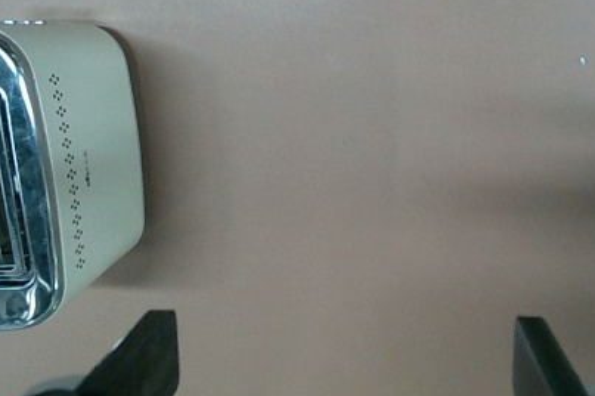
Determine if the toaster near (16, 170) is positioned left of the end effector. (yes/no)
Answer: yes
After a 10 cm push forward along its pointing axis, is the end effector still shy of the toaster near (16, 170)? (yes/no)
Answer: yes
